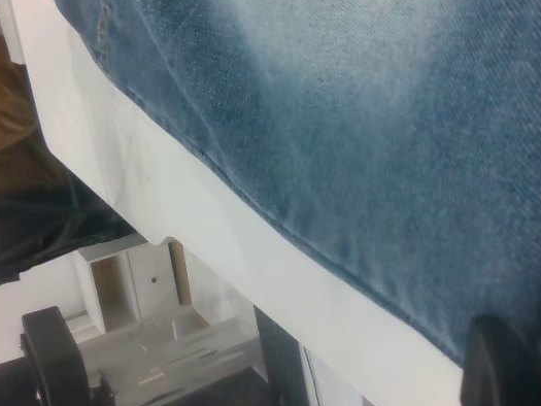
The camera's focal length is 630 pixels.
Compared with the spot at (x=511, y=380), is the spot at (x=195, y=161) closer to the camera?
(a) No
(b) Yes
(a)
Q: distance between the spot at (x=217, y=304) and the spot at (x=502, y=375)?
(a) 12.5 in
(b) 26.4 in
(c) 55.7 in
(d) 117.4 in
(c)
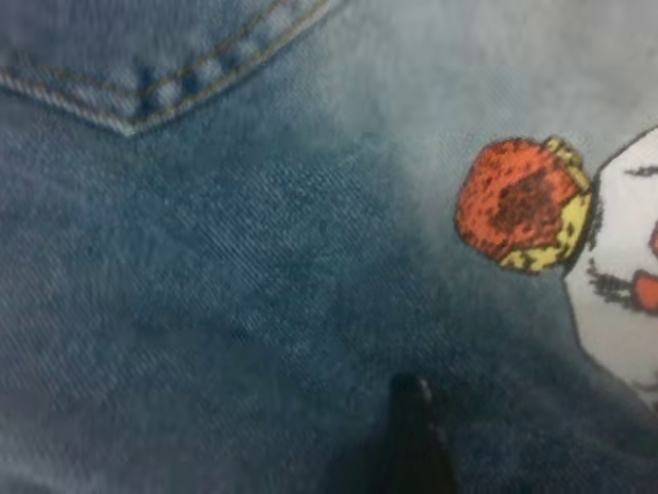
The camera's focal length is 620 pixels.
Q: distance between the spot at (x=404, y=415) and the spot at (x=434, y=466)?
0.6 in
